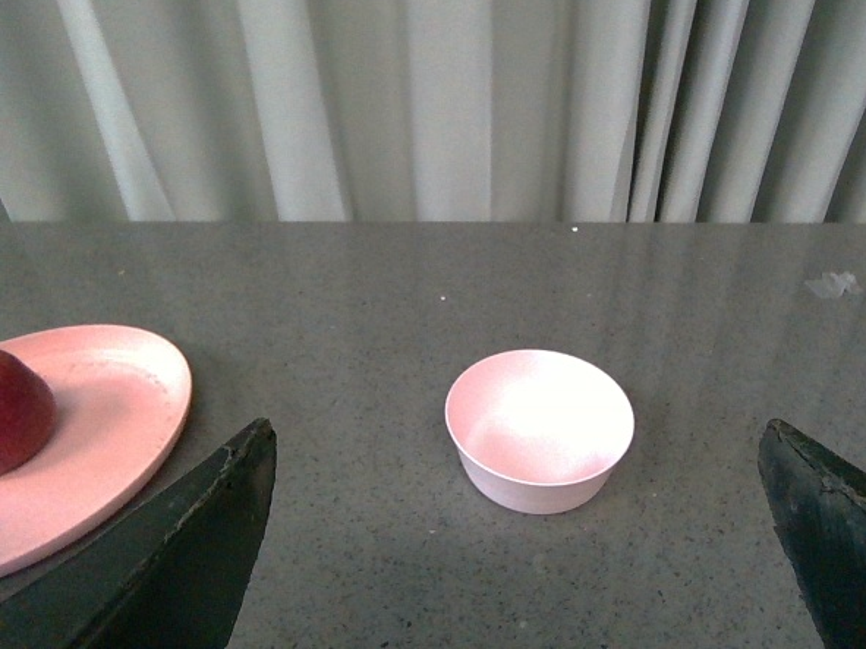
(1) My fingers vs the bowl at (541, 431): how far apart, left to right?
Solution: right by 43 mm
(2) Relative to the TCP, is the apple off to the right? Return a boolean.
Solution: false
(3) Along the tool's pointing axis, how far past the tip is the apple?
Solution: 218 mm
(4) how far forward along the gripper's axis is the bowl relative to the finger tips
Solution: 245 mm
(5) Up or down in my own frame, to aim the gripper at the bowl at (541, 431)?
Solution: down
